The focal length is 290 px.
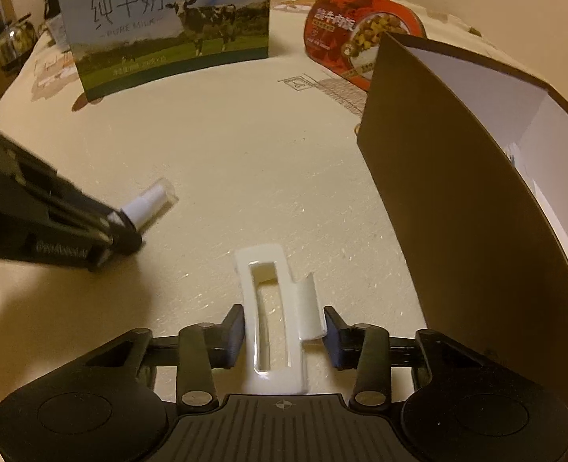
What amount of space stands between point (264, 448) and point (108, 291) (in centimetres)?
17.9

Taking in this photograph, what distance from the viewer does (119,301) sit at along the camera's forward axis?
0.570ft

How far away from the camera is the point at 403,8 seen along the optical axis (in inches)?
10.22

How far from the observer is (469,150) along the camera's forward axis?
0.124 m

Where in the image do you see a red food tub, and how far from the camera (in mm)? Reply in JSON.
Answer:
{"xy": [359, 35], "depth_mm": 317}

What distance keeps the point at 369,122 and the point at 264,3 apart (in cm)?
24.2

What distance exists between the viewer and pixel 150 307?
173mm

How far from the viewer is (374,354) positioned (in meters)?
0.076

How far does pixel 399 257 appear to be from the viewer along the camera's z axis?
203 mm

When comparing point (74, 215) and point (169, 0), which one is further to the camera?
point (169, 0)

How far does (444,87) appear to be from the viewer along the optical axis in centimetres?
13.2

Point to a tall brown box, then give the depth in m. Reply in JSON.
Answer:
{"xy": [462, 206], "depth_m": 0.136}

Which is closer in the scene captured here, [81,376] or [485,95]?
[81,376]

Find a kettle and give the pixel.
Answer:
[15,41]

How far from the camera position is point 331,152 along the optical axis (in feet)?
0.864

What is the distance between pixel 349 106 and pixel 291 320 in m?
0.271

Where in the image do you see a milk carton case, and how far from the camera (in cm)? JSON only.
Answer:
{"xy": [173, 27], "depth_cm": 29.5}

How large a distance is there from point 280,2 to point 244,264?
0.823 meters

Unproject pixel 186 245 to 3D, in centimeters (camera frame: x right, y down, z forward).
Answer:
(-6.9, 1.0, 20.1)

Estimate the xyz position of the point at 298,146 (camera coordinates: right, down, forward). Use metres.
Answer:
(0.013, -0.078, 0.266)
